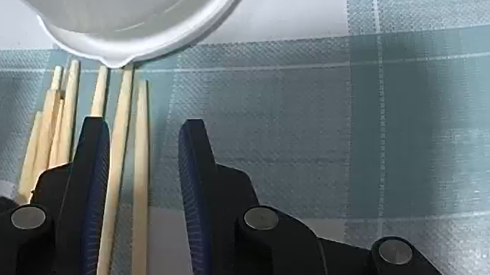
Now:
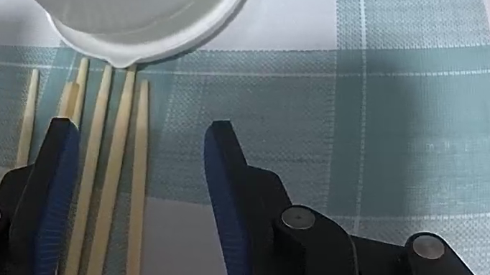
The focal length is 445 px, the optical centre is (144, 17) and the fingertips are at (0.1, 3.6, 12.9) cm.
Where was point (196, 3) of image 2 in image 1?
out of view
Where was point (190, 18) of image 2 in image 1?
[188, 10]
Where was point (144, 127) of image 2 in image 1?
[144, 131]
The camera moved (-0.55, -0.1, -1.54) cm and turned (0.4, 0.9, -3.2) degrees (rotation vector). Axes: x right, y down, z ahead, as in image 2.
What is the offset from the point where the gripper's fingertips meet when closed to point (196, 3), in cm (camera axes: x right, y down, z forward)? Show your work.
Match in image 1: out of view, so can't triangulate
Estimated depth ≈ 19.3 cm
Right of the camera = (x - centre x) * depth / focal length = (196 - 144) * 19.3 / 445 = 2.3 cm
Down from the camera = (y - centre y) * depth / focal length = (3 - 17) * 19.3 / 445 = -0.6 cm
From the fingertips = (right, down, depth) - fingertips = (2.3, -0.6, 19.3) - (0.1, 3.6, 12.9) = (2.2, -4.2, 6.4) cm
Between the fingers? no
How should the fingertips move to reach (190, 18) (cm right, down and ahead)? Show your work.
Match in image 1: (188, 10)
Lens distortion: small
Without the rotation = (188, 10) rotated by (-0.4, -0.9, 3.2) degrees = (181, 15)
Shift in x = 181 - 190 = -9 px, too small to triangulate
Estimated depth ≈ 19.7 cm
Right of the camera = (x - centre x) * depth / focal length = (190 - 144) * 19.7 / 445 = 2.0 cm
Down from the camera = (y - centre y) * depth / focal length = (18 - 17) * 19.7 / 445 = 0.0 cm
From the fingertips = (right, down, depth) - fingertips = (2.0, 0.0, 19.7) - (0.1, 3.6, 12.9) = (1.9, -3.6, 6.8) cm
Between the fingers? no
